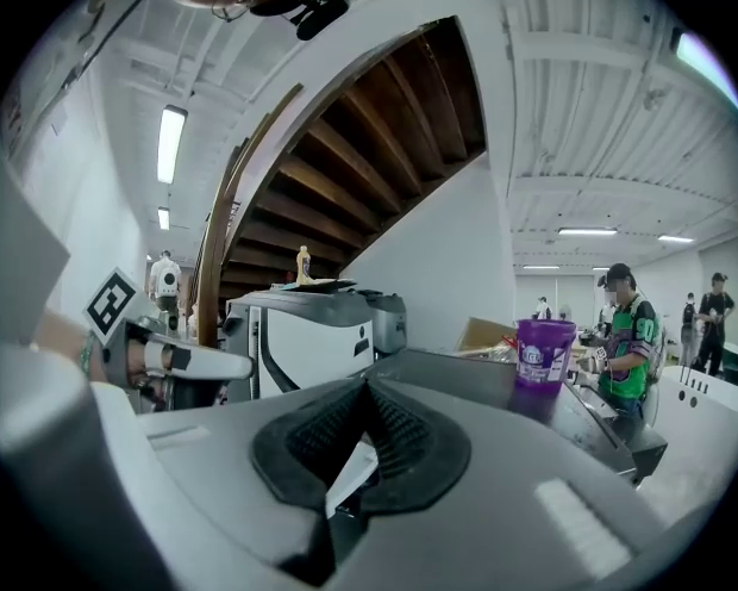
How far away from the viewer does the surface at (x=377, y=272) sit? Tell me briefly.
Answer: 1.84m or so.
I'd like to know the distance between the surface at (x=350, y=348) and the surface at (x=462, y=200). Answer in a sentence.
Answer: It comes to 1.61m.
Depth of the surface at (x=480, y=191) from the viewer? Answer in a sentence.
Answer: I'd say 1.36m.
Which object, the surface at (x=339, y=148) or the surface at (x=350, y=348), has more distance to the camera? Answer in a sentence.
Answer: It would be the surface at (x=339, y=148).
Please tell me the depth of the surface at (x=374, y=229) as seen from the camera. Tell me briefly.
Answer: Approximately 1.75m.
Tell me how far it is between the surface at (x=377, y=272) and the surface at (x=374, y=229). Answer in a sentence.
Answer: My estimate is 0.44m.
